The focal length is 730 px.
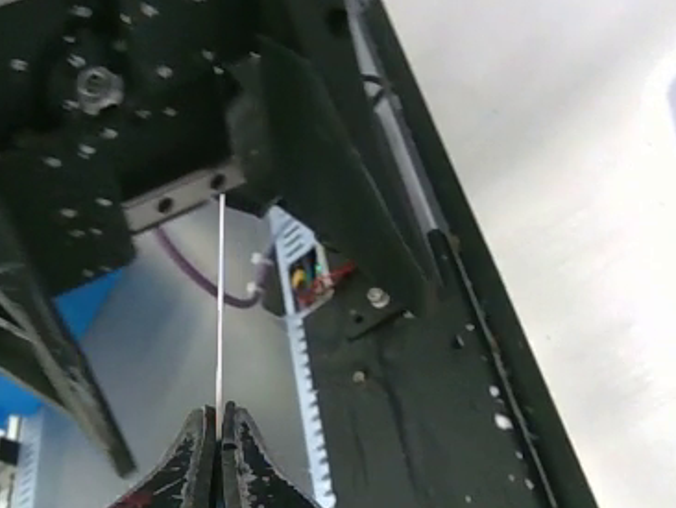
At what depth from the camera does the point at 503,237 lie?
438 mm

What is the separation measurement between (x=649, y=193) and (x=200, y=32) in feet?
0.886

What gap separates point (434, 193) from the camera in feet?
1.626

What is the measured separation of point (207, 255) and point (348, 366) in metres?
0.235

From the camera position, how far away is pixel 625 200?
397 mm

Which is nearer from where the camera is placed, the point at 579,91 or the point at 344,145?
the point at 344,145

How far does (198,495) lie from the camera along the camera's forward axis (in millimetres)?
92

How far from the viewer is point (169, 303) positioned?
2.147 feet

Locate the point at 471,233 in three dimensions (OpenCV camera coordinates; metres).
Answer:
(0.080, -0.011, 0.457)

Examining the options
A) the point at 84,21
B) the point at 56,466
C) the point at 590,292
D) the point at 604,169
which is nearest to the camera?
the point at 84,21

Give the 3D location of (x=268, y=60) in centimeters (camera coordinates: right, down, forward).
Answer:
(-2.0, -5.5, 21.0)

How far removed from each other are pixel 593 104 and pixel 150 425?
0.399m

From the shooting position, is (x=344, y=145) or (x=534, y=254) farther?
(x=534, y=254)

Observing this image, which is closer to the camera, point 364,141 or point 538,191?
point 364,141

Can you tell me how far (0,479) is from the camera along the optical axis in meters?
0.704

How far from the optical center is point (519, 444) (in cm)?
36.5

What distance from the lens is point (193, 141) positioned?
22.4 centimetres

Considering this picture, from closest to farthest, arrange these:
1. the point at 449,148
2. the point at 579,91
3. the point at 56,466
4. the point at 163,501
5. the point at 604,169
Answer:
1. the point at 163,501
2. the point at 604,169
3. the point at 579,91
4. the point at 449,148
5. the point at 56,466

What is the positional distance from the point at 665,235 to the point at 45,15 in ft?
0.990

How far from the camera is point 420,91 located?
1.836 feet

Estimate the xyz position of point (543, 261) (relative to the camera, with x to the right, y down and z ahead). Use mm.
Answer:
(110, 5, 412)

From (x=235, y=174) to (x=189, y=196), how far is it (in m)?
0.017

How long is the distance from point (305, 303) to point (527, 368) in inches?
7.18
